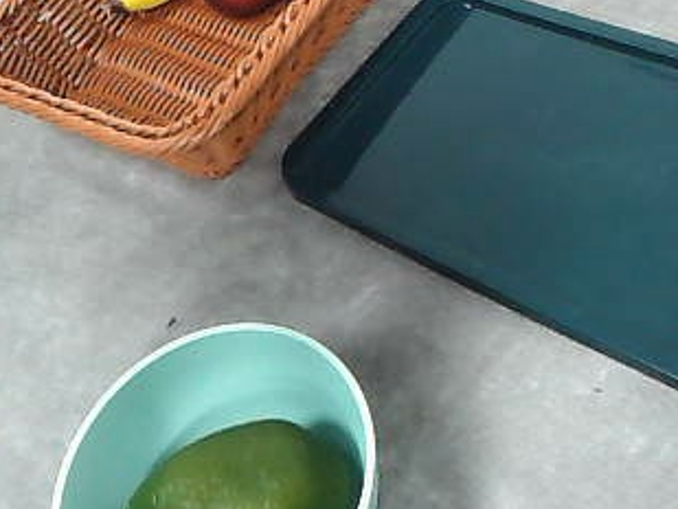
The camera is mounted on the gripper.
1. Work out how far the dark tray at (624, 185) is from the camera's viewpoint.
44.0 cm
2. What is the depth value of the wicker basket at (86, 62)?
58.9 cm
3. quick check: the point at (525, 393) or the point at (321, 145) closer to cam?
the point at (525, 393)
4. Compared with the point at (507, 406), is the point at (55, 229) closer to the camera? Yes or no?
no
